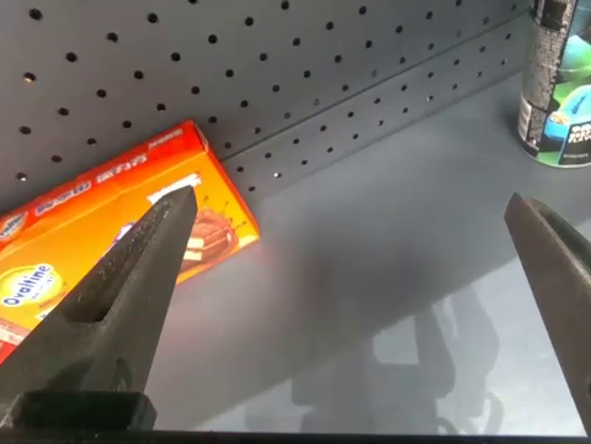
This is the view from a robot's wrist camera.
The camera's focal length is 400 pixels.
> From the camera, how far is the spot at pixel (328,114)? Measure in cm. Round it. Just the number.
31
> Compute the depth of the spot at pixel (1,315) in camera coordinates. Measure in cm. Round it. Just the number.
25
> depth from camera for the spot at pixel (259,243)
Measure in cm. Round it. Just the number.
32
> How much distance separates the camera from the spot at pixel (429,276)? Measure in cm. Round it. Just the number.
27
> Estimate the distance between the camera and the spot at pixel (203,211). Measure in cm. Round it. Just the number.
27
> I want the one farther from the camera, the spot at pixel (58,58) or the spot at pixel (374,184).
spot at pixel (374,184)
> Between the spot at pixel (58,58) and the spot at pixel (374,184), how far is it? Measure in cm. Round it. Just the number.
22
